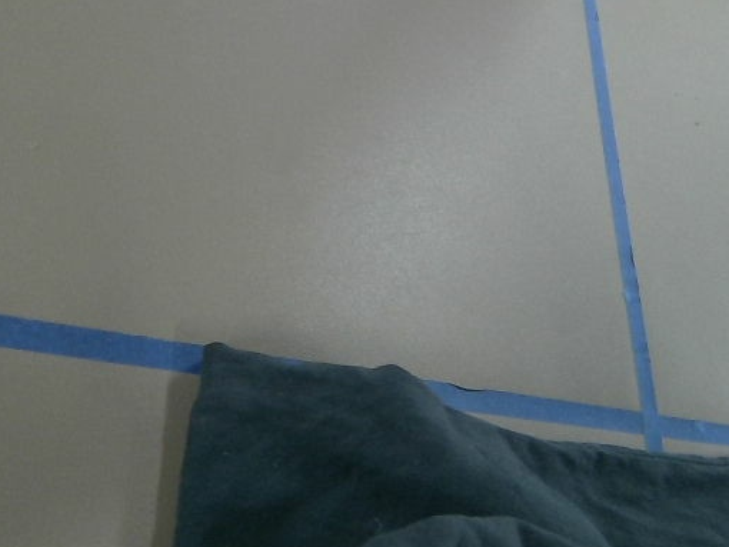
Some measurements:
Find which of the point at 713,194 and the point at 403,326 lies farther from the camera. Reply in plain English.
The point at 713,194 is the farther one.
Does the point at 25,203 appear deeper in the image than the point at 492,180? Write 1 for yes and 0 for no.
0
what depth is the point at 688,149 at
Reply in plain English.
The point at 688,149 sits about 0.383 meters away.
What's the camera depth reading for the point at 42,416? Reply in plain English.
0.202 meters, roughly.
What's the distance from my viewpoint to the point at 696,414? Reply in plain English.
The camera is 0.311 meters from the point at 696,414.
